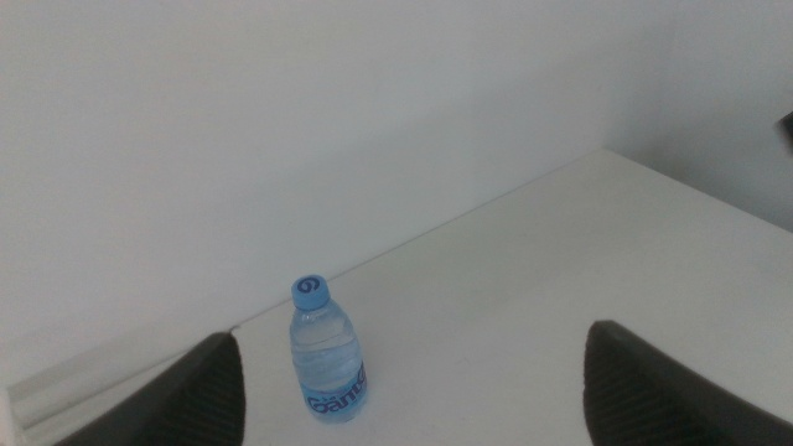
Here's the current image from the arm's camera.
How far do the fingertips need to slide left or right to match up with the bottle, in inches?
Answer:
2.6in to the left
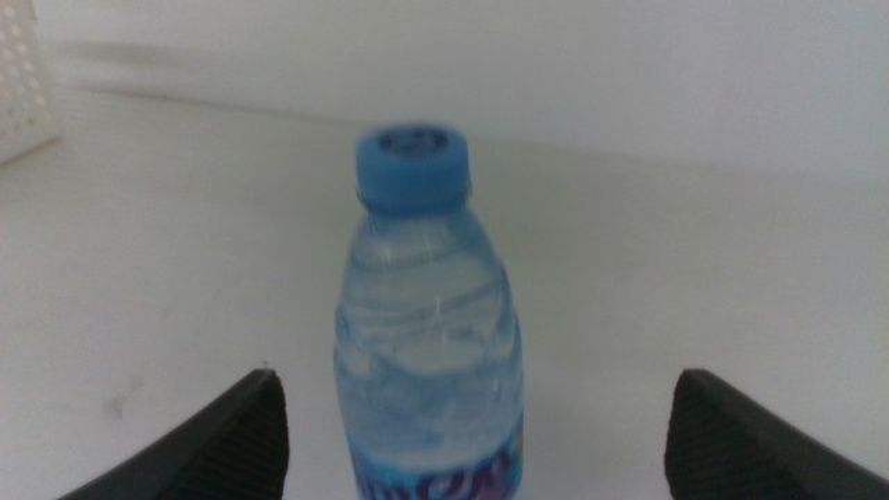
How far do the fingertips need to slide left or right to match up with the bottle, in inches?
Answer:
0.4in to the left
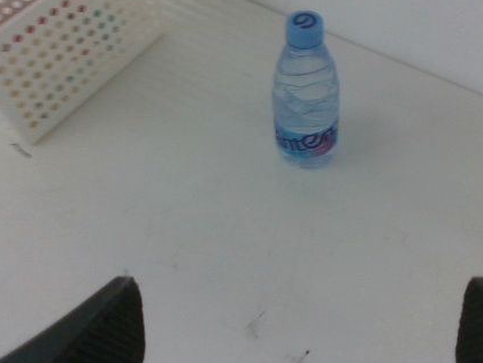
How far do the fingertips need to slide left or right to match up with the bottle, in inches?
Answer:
0.9in to the right
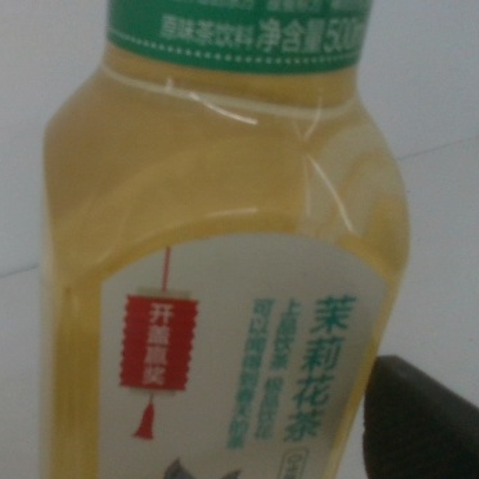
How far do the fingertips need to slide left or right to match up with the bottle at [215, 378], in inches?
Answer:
0.2in to the right
